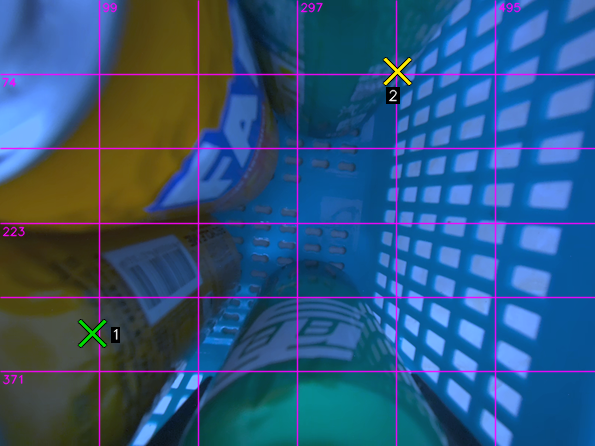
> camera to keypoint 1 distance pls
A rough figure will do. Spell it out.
fifty millimetres
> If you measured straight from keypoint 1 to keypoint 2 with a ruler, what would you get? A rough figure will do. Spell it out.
ninety-three millimetres
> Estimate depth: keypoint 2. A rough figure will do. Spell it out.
seventy millimetres
